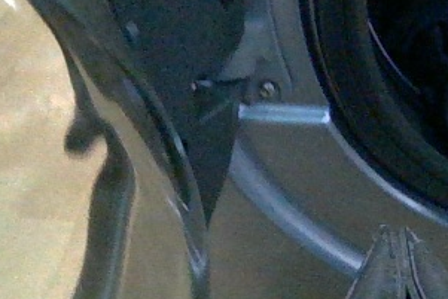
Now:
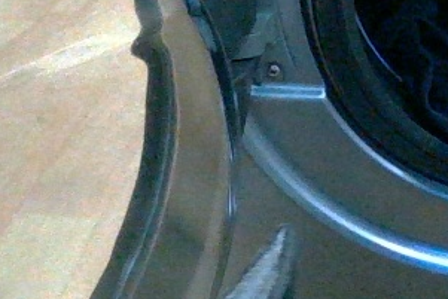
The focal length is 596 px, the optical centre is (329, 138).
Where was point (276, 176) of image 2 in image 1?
[269, 209]
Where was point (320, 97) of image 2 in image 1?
[323, 120]
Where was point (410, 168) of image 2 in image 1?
[427, 200]
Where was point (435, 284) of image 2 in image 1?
out of view
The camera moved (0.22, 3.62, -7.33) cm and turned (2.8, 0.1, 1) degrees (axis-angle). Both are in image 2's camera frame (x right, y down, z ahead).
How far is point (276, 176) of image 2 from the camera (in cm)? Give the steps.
In image 1: (269, 209)
Lens distortion: small
Without the rotation = (269, 209) rotated by (-2.8, -0.1, -1) degrees = (269, 240)
Parallax in y = 240 - 176 = 64 px
Pixels from centre = 240 - 138 = 102 px
Depth = (focal length * move down - pixels from centre * move ahead) / parallax = (596 * 3.62 - 102 * (-7.33)) / 64 = (2157.52 - (-747.66)) / 64 = 2905.18 / 64 = 45.4 cm
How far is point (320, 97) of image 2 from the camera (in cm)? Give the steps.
In image 1: (323, 120)
Lens distortion: small
Without the rotation = (323, 120) rotated by (-2.8, -0.1, -1) degrees = (322, 149)
Parallax in y = 149 - 97 = 52 px
Pixels from centre = 149 - 138 = 11 px
Depth = (focal length * move down - pixels from centre * move ahead) / parallax = (596 * 3.62 - 11 * (-7.33)) / 52 = (2157.52 - (-80.63)) / 52 = 2238.15 / 52 = 43.0 cm
